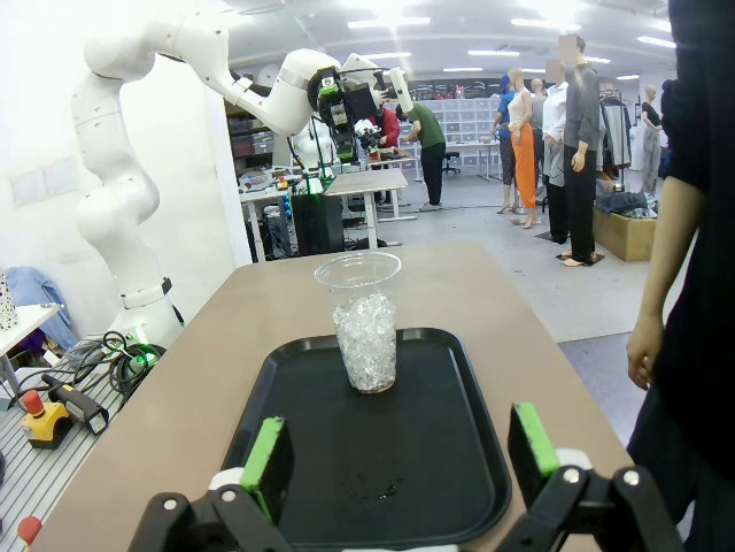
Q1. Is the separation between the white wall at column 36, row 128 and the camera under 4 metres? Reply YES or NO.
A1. YES

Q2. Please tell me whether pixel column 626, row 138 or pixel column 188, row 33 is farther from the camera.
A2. pixel column 626, row 138

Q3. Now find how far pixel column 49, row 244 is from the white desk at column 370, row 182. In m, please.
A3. 2.30 metres

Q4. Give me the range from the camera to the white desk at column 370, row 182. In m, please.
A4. 3.15 metres

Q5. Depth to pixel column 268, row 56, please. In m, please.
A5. 5.33 metres

